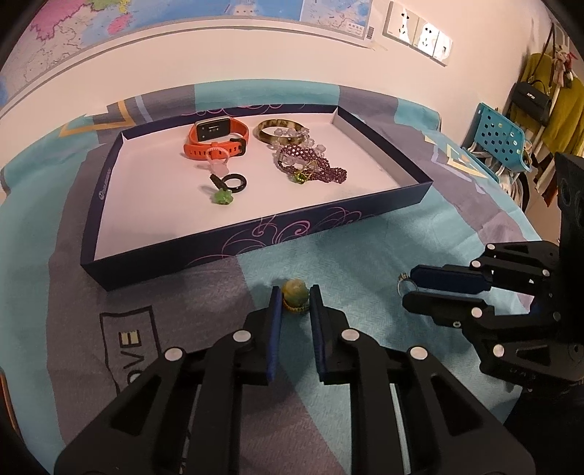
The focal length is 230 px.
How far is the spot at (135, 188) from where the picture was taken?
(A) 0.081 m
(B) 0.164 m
B
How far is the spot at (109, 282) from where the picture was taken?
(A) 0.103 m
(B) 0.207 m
A
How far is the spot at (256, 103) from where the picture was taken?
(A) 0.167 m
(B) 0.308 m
B
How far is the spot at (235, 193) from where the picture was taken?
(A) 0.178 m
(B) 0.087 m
A
